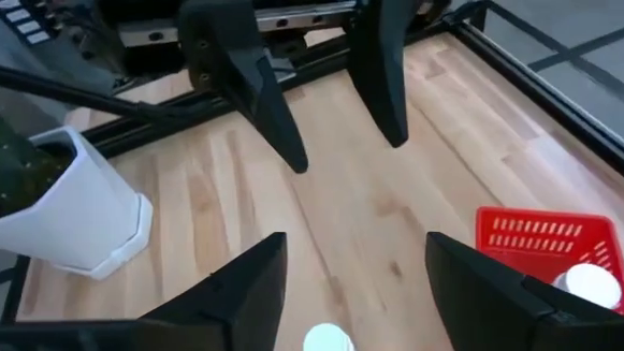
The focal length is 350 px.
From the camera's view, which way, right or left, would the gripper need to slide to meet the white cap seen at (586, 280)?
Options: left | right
right

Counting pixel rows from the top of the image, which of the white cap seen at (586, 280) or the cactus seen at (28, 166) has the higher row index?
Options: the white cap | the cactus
the white cap

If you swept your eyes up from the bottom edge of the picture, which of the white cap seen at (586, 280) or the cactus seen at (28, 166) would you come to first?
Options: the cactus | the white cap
the white cap

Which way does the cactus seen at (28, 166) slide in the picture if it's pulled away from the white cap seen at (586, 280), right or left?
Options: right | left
left

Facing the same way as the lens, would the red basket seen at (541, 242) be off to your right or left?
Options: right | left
right

